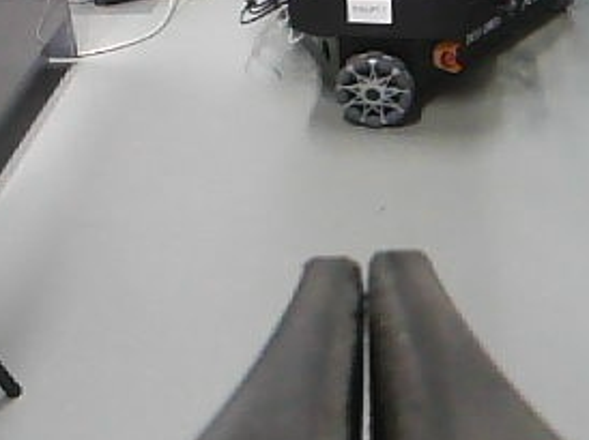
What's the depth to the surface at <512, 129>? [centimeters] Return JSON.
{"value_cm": 189.7}
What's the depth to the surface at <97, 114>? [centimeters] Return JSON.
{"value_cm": 209.3}
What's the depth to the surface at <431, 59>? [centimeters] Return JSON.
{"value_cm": 197.6}
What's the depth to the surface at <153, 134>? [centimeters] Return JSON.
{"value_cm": 200.6}
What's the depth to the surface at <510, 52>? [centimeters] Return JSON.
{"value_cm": 215.2}
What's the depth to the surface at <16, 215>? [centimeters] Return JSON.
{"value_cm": 182.6}
